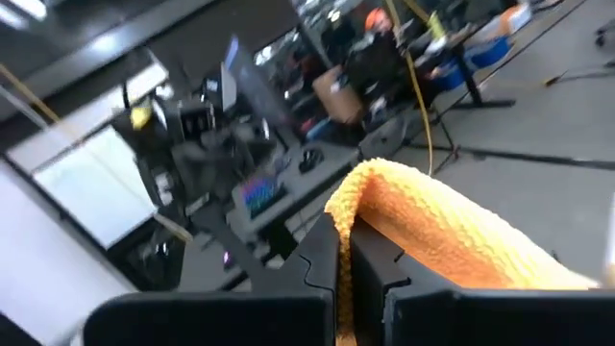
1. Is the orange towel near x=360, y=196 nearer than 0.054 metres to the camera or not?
No
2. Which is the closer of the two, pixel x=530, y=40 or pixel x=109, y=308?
Pixel x=109, y=308
